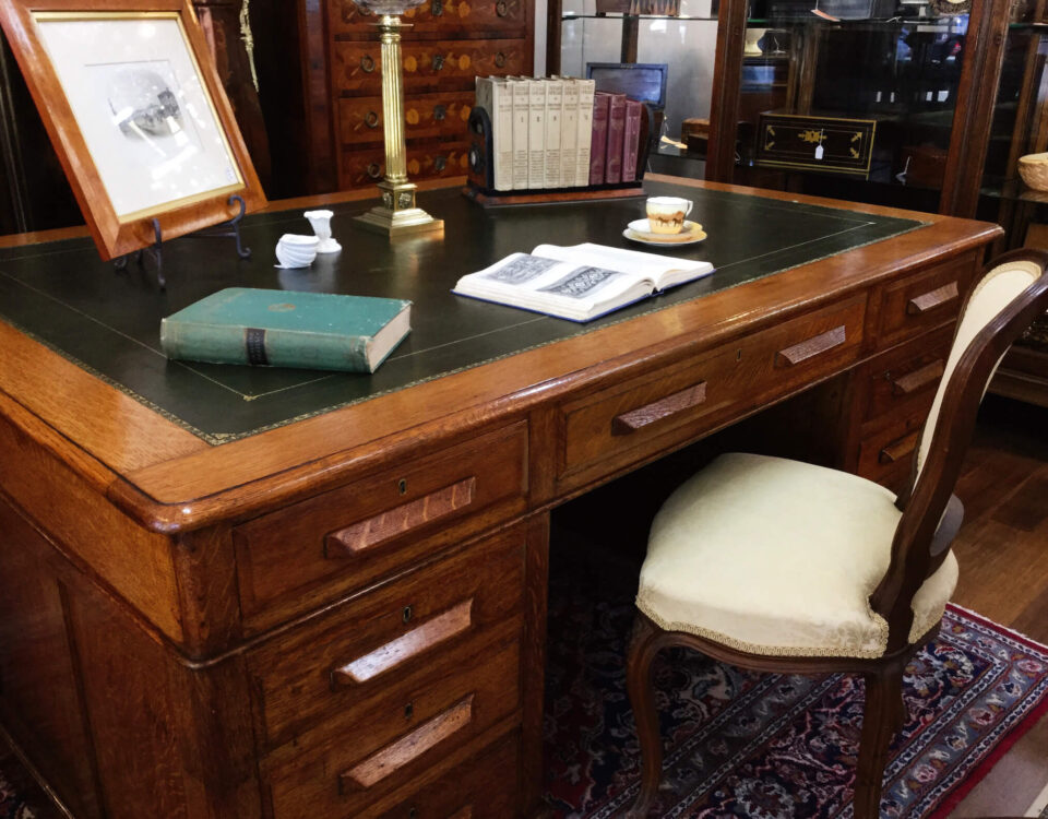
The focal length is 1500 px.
[INFO] the red leather book seen at (598,137) len: 0.2 meters
[INFO] the open book seen at (578,279) len: 0.4 meters
[INFO] the teal hardcover book seen at (287,329) len: 0.3 meters
[INFO] estimated width of the set of white books: 0.2 meters
[INFO] deeper of the red leather book seen at (598,137) and the open book seen at (578,279): the red leather book
